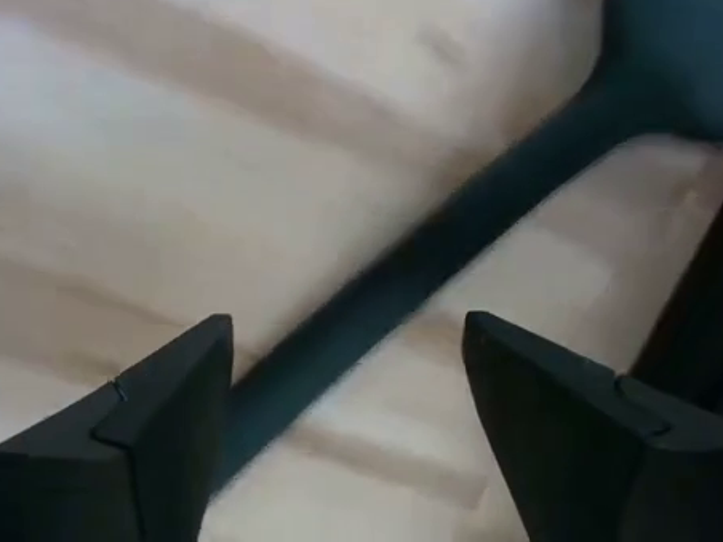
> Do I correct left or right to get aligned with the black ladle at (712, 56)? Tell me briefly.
From the hand's current position, the black ladle at (712, 56) is to the right.
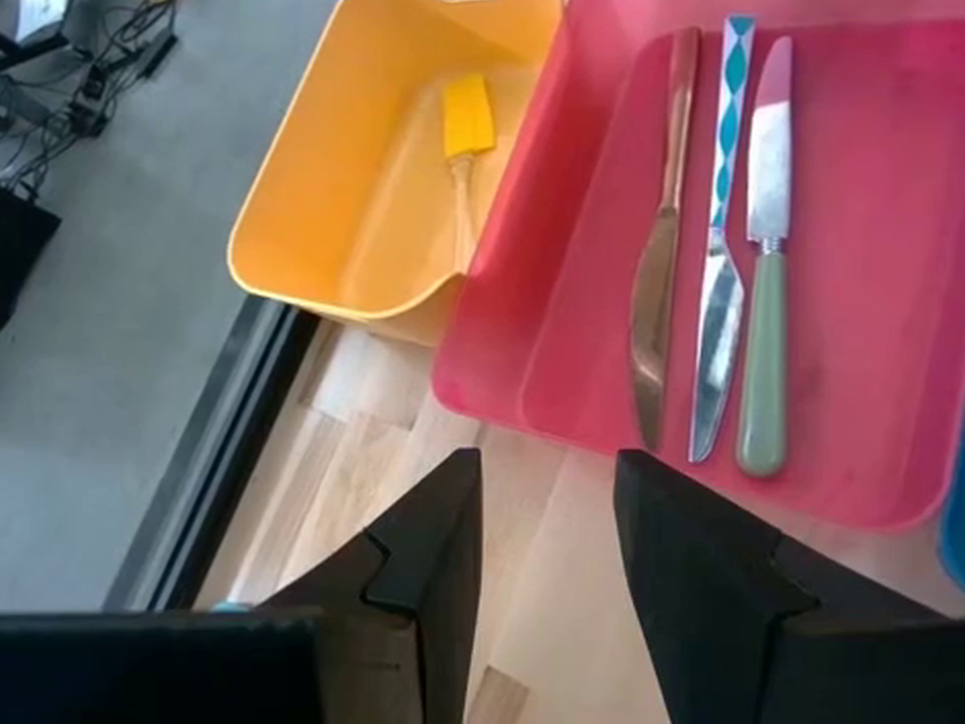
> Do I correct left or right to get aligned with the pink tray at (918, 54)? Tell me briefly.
From the hand's current position, the pink tray at (918, 54) is to the right.
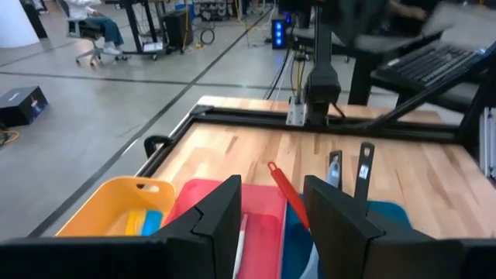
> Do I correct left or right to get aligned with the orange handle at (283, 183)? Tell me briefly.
From the hand's current position, the orange handle at (283, 183) is to the right.
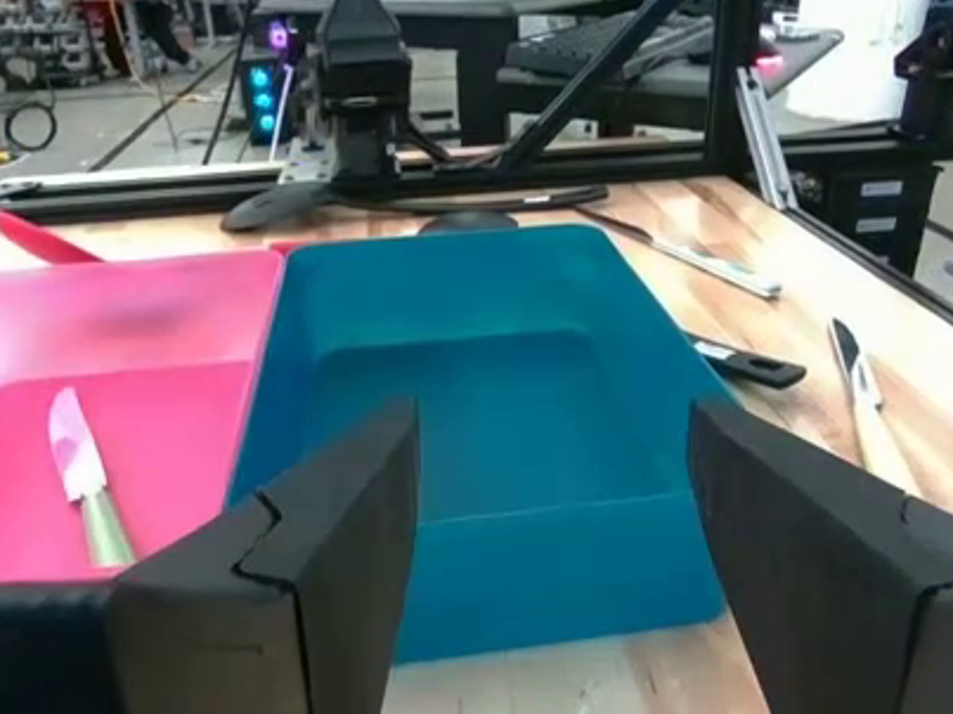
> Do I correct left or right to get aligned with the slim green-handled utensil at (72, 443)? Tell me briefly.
From the hand's current position, the slim green-handled utensil at (72, 443) is to the left.
